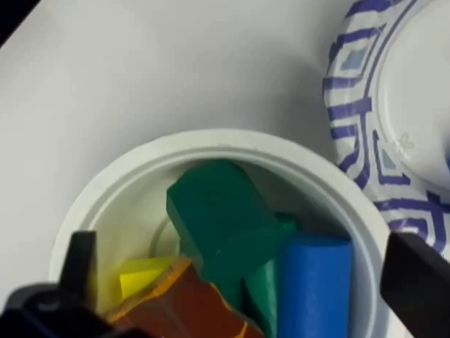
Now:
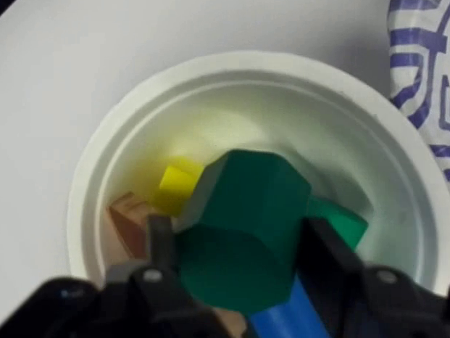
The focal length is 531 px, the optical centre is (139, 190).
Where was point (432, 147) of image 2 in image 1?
[377, 204]
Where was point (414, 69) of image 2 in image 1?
[353, 138]
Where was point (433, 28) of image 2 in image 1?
[361, 96]
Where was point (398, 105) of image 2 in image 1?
[345, 170]
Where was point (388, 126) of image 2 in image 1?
[339, 194]
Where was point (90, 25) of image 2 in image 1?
[37, 112]
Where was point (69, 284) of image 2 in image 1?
on the gripper
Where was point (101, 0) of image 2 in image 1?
[45, 87]
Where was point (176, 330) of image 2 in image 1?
on the gripper
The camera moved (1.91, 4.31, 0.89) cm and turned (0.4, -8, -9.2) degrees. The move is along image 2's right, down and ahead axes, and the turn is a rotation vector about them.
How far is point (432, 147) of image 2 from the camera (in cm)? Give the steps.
Same point in image 1: (377, 204)
Lens distortion: small
With the camera's turn undone = (377, 204) rotated by (-0.4, 8, 9.2) degrees = (466, 256)
Parallax in y = 256 - 147 = 109 px
Pixels from centre = 256 - 190 = 66 px
Depth = (focal length * move down - pixels from centre * move ahead) / parallax = (531 * 4.31 - 66 * 0.89) / 109 = (2288.61 - 58.74) / 109 = 2229.87 / 109 = 20.5 cm
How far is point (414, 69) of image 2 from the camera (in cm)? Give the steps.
Same point in image 1: (353, 138)
Lens distortion: small
With the camera's turn undone = (353, 138) rotated by (-0.4, 8, 9.2) degrees = (450, 182)
Parallax in y = 182 - 69 = 113 px
Pixels from centre = 182 - 190 = -8 px
Depth = (focal length * move down - pixels from centre * move ahead) / parallax = (531 * 4.31 - (-8) * 0.89) / 113 = (2288.61 - (-7.12)) / 113 = 2295.73 / 113 = 20.3 cm
